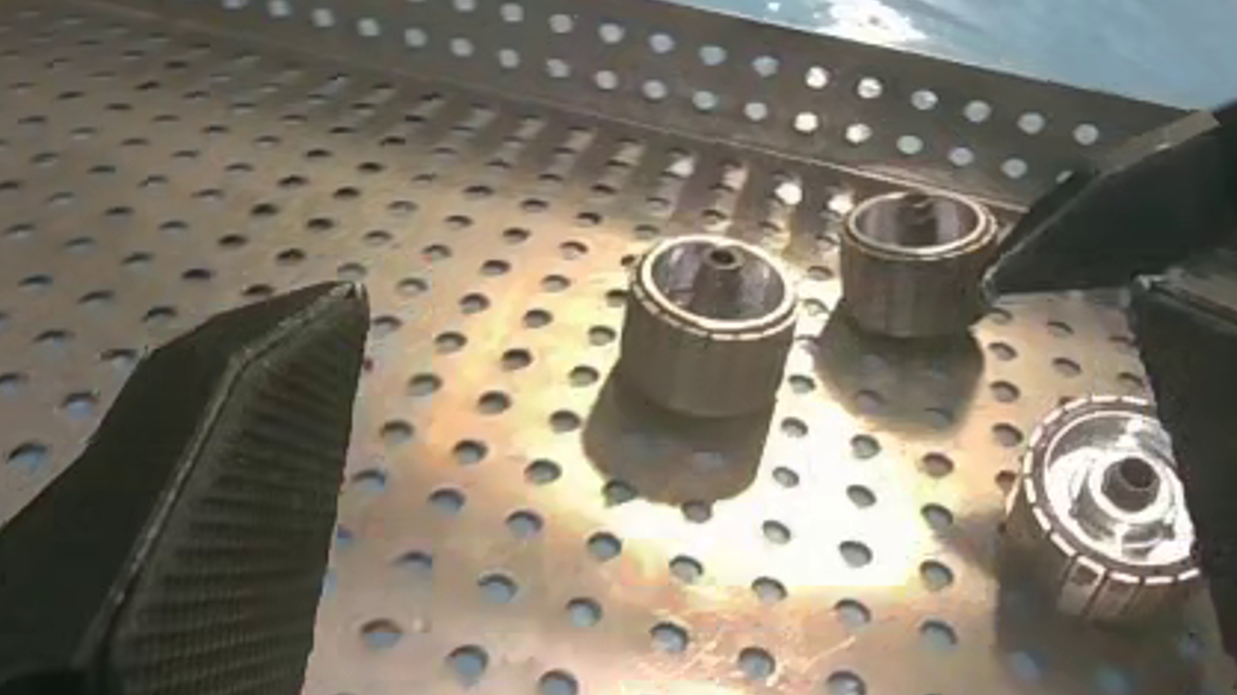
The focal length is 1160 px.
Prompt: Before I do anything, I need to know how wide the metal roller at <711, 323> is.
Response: 33 millimeters

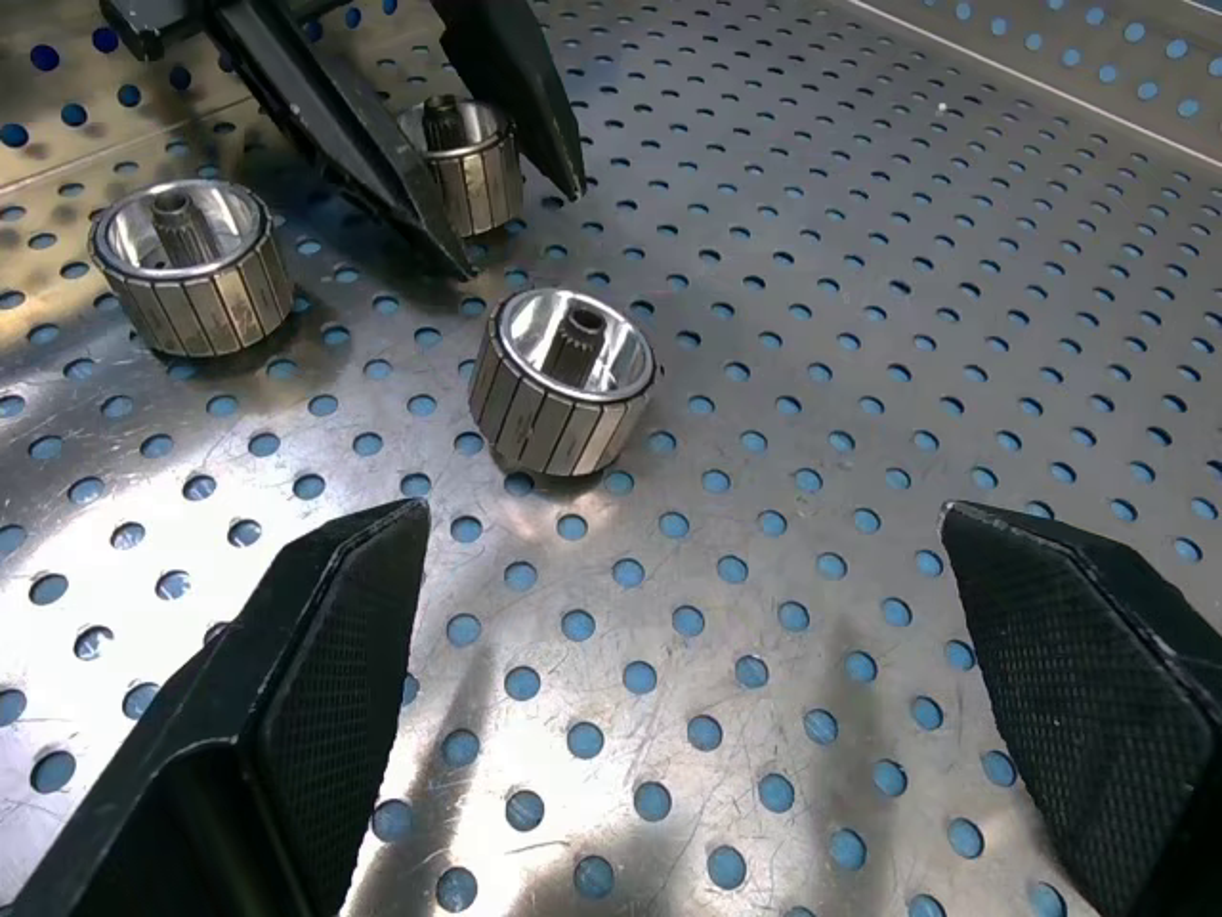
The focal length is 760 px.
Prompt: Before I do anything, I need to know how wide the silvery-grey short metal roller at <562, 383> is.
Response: 33 millimeters

